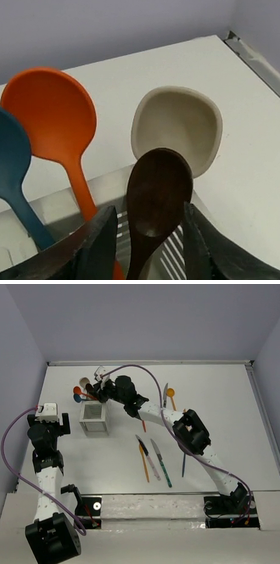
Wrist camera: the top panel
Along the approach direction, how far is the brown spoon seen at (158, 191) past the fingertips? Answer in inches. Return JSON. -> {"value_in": 0.8}
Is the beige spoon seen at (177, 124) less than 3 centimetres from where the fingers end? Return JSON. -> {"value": false}
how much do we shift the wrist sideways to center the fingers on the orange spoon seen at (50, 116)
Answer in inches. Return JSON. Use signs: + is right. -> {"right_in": -1.8}
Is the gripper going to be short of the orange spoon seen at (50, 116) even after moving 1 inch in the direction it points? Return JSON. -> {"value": true}
